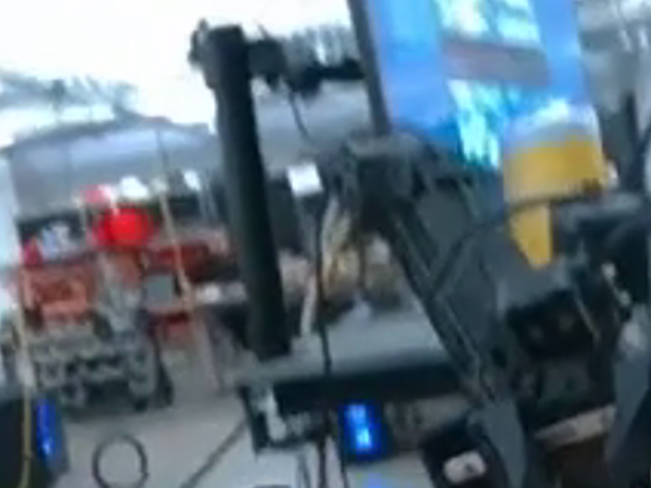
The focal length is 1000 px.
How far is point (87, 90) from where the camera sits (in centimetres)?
539.2

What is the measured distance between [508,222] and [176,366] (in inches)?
188.57

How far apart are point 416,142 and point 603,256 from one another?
0.787ft

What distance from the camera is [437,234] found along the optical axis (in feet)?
2.432

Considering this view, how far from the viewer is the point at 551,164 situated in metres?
1.029

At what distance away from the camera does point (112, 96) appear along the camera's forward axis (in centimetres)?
538.1

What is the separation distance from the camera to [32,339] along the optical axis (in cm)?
533.4

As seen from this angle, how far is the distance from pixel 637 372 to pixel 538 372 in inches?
2.61

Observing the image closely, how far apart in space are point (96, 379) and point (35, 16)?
1.889 metres

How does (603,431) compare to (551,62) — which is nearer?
(603,431)

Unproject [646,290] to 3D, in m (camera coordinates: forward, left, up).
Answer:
(0.554, -0.183, -0.026)

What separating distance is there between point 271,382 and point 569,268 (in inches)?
24.87

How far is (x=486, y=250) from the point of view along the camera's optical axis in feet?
2.315

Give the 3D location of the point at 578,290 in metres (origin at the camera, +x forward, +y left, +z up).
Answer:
(0.528, -0.137, -0.025)

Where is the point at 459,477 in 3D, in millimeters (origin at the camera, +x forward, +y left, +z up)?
(554, -77, -133)

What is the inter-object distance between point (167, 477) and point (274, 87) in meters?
3.776

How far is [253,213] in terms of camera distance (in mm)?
1146

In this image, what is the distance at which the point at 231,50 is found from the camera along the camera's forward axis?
114.0cm

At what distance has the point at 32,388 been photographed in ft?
15.662
